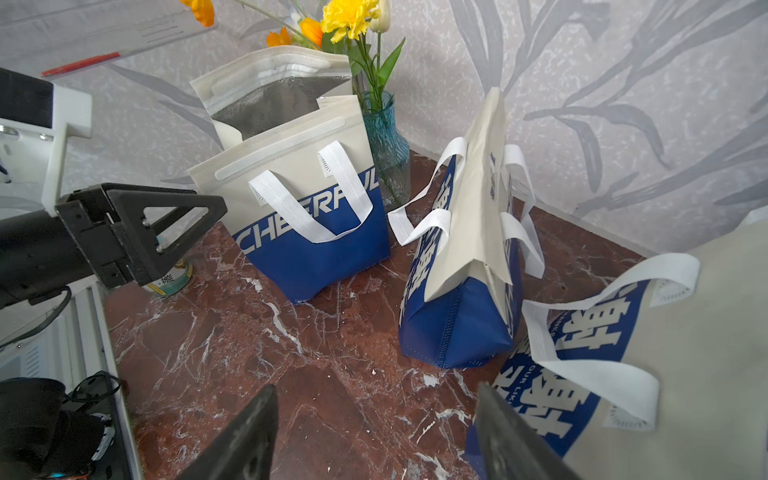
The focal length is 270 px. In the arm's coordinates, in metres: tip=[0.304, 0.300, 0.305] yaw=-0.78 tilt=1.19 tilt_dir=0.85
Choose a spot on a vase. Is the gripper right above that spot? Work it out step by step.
Vase: pixel (390, 151)
Where the gripper would land: (411, 466)
Gap right in the picture ≈ 0.000 m
Gap up in the picture ≈ 0.404 m
Picture right, in the arm's axes = (cos(yaw), sin(yaw)) = (cos(-0.78), sin(-0.78)) = (0.711, -0.703)
Picture up, in the arm's axes = (-sin(yaw), cos(yaw)) = (0.703, 0.711)
Move = gap right × picture right + gap up × picture up = 0.000 × (0.711, -0.703) + 0.404 × (0.703, 0.711) = (0.284, 0.287) m
Goal = tip + move = (0.304, 0.300) + (0.284, 0.287) = (0.588, 0.587) m
Distance to move = √(0.284² + 0.287²) = 0.404 m
Lined up (within 0.02 m)? 0.404 ≥ 0.02, so no
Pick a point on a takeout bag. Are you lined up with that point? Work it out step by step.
Takeout bag: pixel (462, 297)
Where the gripper would land: (411, 466)
Gap right in the picture ≈ 0.063 m
Gap up in the picture ≈ 0.107 m
Picture right, in the arm's axes = (cos(yaw), sin(yaw)) = (cos(-0.78), sin(-0.78)) = (0.711, -0.703)
Picture up, in the arm's axes = (-sin(yaw), cos(yaw)) = (0.703, 0.711)
Move = gap right × picture right + gap up × picture up = 0.063 × (0.711, -0.703) + 0.107 × (0.703, 0.711) = (0.120, 0.032) m
Goal = tip + move = (0.304, 0.300) + (0.120, 0.032) = (0.424, 0.332) m
Distance to move = √(0.120² + 0.032²) = 0.124 m
Lined up (within 0.02 m)? 0.124 ≥ 0.02, so no
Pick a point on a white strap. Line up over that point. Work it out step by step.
White strap: pixel (268, 187)
Where the gripper would land: (411, 466)
Gap right in the picture ≈ -0.136 m
Gap up in the picture ≈ 0.221 m
Picture right, in the arm's axes = (cos(yaw), sin(yaw)) = (cos(-0.78), sin(-0.78)) = (0.711, -0.703)
Picture up, in the arm's axes = (-sin(yaw), cos(yaw)) = (0.703, 0.711)
Move = gap right × picture right + gap up × picture up = -0.136 × (0.711, -0.703) + 0.221 × (0.703, 0.711) = (0.059, 0.253) m
Goal = tip + move = (0.304, 0.300) + (0.059, 0.253) = (0.363, 0.553) m
Distance to move = √(0.059² + 0.253²) = 0.260 m
Lined up before moving (within 0.02 m)? 0.260 ≥ 0.02, so no
